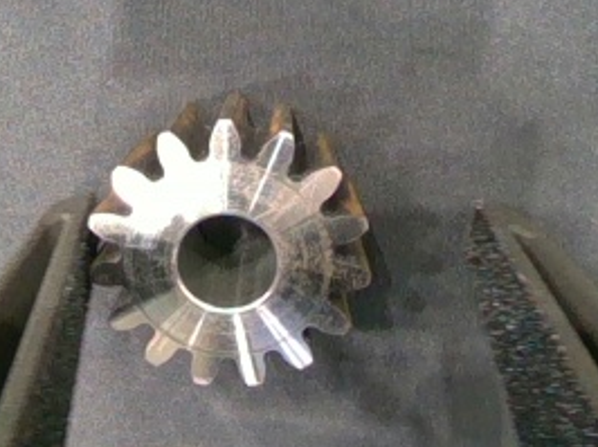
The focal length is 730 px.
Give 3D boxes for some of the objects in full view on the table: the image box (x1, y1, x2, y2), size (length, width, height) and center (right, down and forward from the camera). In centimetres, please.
1. silver metal gear: [88, 94, 371, 386]; [3.9, 3.9, 2.6]; [-1.1, 0.1, 11.8] cm

